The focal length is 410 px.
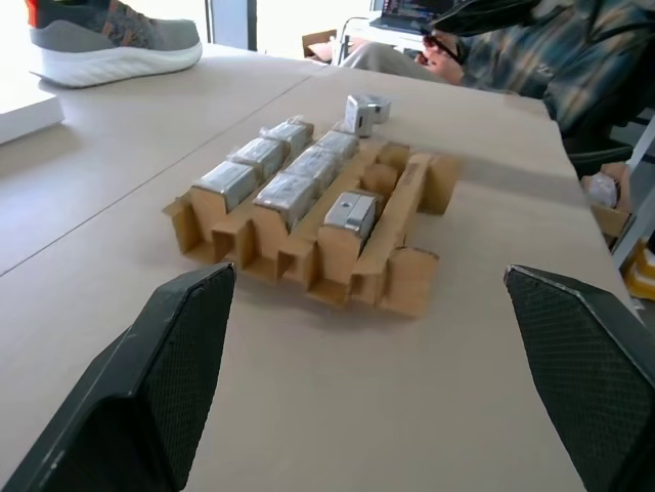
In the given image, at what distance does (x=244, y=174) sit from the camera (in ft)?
0.89

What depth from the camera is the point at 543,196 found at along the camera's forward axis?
0.39 m

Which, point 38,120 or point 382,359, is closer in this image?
point 382,359

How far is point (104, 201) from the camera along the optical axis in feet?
1.04

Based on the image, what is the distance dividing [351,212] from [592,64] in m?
0.91

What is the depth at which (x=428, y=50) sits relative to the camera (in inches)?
39.27

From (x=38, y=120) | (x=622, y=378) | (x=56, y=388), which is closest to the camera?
(x=622, y=378)

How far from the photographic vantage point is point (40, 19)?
472 mm

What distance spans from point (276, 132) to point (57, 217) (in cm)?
17.5

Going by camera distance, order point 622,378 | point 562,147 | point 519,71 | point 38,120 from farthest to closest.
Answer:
point 519,71
point 562,147
point 38,120
point 622,378

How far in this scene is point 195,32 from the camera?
25.64 inches

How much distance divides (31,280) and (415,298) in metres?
0.23

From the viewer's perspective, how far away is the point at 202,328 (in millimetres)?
78

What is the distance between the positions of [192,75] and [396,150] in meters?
0.43

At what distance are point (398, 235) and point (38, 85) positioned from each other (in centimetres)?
51.8

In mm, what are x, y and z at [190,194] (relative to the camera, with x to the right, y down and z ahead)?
(-88, -36, 261)

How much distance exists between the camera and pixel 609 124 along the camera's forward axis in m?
0.90

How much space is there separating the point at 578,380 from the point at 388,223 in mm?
184

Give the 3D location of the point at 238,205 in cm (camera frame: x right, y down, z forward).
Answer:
(-5.7, -2.8, 26.0)

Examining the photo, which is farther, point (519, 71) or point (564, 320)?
point (519, 71)

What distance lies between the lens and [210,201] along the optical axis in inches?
10.03

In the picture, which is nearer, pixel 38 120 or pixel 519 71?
pixel 38 120

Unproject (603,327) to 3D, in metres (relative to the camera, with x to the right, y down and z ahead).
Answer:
(0.046, 0.013, 0.067)
